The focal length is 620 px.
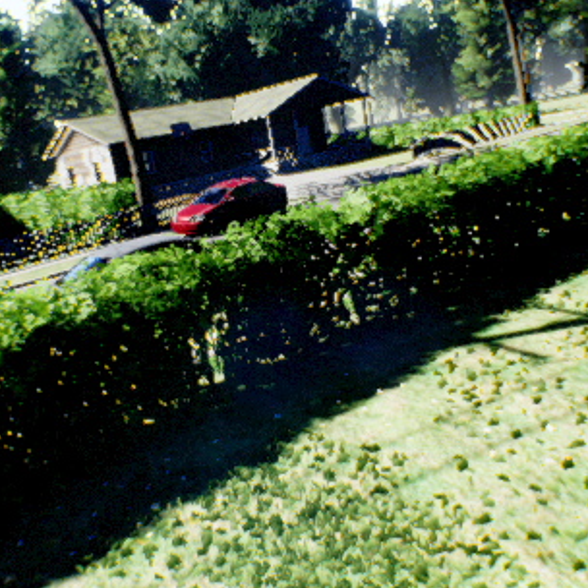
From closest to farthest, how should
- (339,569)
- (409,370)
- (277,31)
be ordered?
(339,569)
(409,370)
(277,31)

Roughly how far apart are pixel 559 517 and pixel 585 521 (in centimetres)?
17

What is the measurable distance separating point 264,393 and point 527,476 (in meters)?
3.55

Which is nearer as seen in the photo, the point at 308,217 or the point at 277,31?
the point at 308,217

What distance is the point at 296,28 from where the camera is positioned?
54.9 meters

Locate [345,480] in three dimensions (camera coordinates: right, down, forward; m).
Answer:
(0.46, 1.72, 5.96)

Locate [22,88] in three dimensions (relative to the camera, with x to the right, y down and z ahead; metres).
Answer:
(-32.59, -24.76, 70.98)

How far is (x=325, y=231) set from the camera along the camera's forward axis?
8.64 metres

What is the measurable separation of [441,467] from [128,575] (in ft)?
9.47

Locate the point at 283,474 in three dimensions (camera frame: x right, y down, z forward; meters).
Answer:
(-0.12, 1.75, 6.23)

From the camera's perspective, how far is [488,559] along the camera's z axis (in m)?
4.61

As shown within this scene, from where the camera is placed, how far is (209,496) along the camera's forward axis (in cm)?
597

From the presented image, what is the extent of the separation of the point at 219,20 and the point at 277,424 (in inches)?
2425

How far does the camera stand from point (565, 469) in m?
5.58

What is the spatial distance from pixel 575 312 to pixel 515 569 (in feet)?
17.8

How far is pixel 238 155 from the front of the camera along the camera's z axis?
47.6 m

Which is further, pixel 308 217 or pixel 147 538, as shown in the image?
pixel 308 217

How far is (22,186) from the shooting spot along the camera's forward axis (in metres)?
74.6

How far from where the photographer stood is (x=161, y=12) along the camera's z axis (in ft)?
88.3

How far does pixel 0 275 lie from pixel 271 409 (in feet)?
56.5

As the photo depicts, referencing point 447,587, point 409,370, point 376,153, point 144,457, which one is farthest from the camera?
point 376,153

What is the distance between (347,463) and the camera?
20.5 ft

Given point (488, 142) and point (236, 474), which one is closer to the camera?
point (236, 474)
